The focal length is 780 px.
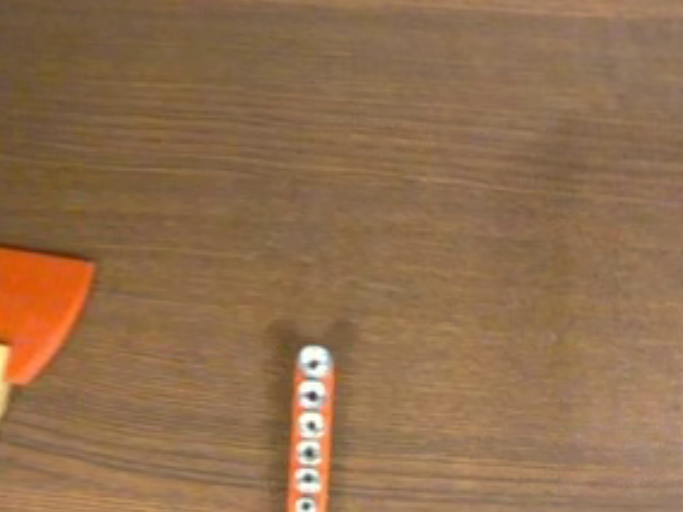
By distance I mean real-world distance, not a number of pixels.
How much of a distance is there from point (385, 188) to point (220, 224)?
0.089 metres

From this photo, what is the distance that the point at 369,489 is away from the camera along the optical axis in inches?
14.93

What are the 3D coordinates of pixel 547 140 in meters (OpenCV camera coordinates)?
(0.105, -0.059, 0.430)

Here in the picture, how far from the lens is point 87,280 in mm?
397

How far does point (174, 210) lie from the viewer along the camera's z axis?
0.415 m

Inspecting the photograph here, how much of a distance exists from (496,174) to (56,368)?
251mm

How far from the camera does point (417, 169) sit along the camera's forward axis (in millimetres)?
424

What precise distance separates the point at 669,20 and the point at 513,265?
16.1cm

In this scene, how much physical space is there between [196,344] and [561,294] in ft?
0.611

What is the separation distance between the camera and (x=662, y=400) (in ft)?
1.296

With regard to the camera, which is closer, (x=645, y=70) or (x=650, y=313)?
(x=650, y=313)

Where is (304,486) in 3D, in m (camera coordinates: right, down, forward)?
(-0.018, 0.109, 0.361)

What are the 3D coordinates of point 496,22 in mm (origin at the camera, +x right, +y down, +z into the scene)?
(82, -125, 448)

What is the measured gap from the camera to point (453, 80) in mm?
439

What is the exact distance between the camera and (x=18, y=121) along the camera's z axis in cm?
42.7

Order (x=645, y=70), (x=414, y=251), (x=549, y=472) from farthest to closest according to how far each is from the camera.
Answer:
(x=645, y=70)
(x=414, y=251)
(x=549, y=472)

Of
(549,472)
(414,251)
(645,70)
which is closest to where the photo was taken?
(549,472)

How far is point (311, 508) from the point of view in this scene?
0.359 m

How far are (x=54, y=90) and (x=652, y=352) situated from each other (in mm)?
345

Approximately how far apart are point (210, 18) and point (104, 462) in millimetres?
252

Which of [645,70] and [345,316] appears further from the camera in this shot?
[645,70]

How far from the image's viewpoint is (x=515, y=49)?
0.444 meters
